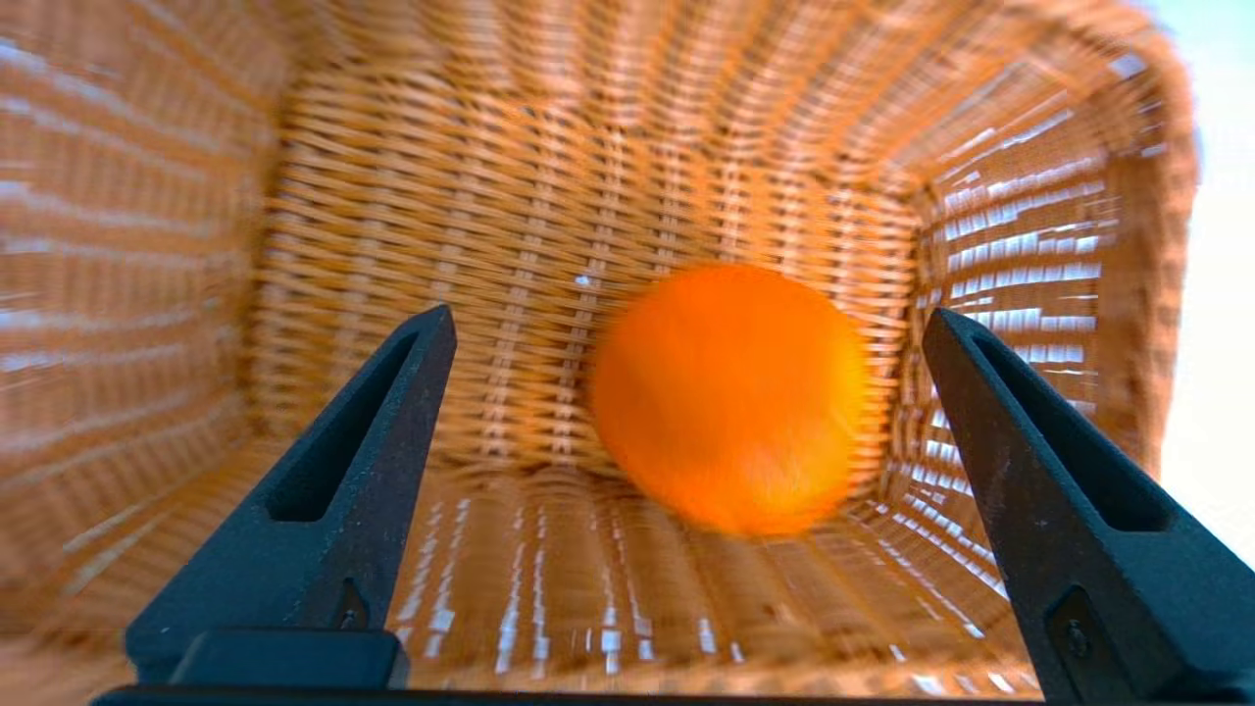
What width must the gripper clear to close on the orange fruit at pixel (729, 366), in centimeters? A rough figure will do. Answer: 7 cm
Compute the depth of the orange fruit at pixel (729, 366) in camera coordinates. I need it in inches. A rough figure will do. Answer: 6 in
